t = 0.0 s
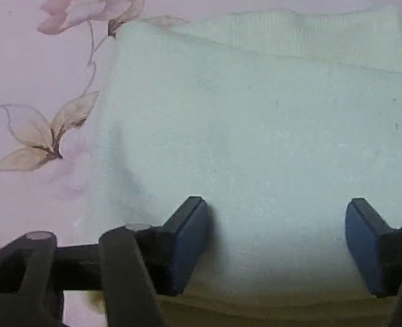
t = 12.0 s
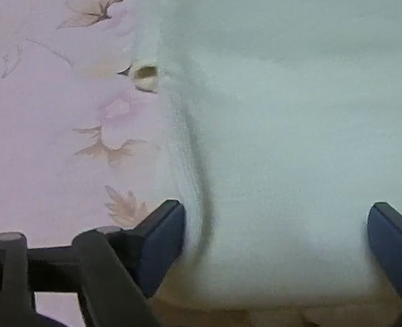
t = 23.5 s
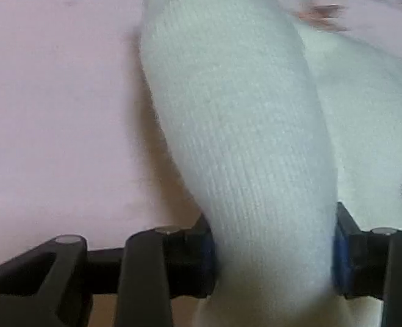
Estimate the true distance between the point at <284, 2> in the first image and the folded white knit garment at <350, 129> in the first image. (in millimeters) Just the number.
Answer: 102
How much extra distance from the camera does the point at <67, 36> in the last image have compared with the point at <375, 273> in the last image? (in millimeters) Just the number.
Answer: 175
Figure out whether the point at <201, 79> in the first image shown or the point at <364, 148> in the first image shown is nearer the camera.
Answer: point at <364, 148> in the first image shown
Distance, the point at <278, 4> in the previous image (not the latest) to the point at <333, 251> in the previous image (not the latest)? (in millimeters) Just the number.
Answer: 166
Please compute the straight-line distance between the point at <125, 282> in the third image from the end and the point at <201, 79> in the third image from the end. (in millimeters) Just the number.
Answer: 142
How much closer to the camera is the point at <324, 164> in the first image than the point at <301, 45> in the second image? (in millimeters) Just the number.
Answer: 58
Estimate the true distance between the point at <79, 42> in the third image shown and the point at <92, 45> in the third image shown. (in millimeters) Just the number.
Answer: 9
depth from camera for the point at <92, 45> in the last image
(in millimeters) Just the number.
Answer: 282
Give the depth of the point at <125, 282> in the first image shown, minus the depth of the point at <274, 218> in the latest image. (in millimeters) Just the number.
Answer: -38
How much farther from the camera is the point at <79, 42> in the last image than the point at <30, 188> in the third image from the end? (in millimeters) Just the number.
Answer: 87
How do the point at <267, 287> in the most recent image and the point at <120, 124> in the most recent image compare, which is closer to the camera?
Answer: point at <267, 287> in the most recent image
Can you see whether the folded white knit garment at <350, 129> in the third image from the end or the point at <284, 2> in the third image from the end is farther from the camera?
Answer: point at <284, 2> in the third image from the end
